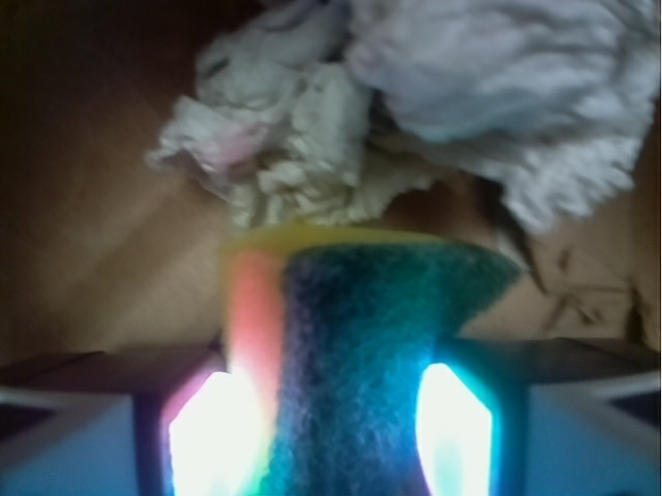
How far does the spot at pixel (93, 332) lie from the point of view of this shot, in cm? Looks like 7.3 cm.
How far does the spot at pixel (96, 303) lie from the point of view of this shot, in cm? Looks like 7.2 cm.
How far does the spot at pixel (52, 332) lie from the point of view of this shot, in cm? Looks like 7.1 cm.
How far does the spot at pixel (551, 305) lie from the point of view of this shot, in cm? Looks like 8.2 cm.
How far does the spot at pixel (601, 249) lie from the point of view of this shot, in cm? Looks like 8.4 cm.
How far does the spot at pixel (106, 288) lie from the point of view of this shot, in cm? Looks like 7.2 cm.
